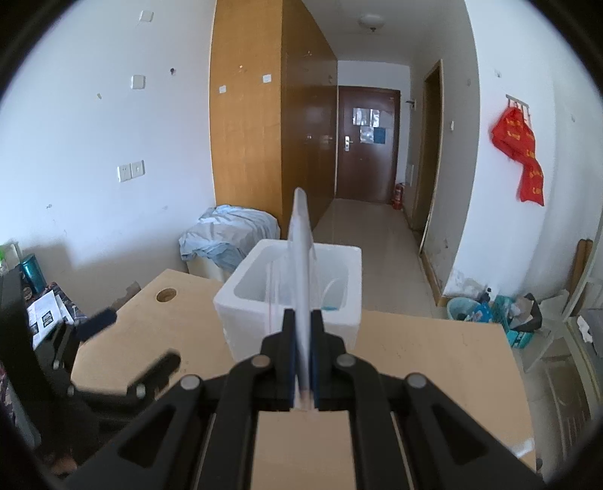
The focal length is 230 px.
**Order the spot at pixel <356, 136> and the spot at pixel <189, 250> by distance to the camera: which is closest?**
spot at pixel <189, 250>

**i need the depth for the spot at pixel <458, 146>
In feet, please. Leave out the unit.**
4.1

**Camera distance of the spot at pixel <445, 197>, in feet? Leave out the unit.**
5.1

**How much distance lies between the spot at pixel <483, 186> and the spot at pixel <189, 250>, point to point, in feet? Leave out the unit.**
6.2

**Give me the range from the camera to the spot at pixel <136, 353>. In feet, please. Leave out the unit.**
1.1

**Find the real distance, not the image one, between the spot at pixel <445, 197> and the spot at pixel <136, 353>. In feet, please. Leave out the unit.**
6.7

**Compute the depth of the spot at pixel <259, 167> in camera coordinates. In feet, please. Leave out the unit.**
5.0

**How far off is the spot at pixel <458, 146> from the spot at pixel <356, 136>, in feet? Leave out the unit.**
7.9

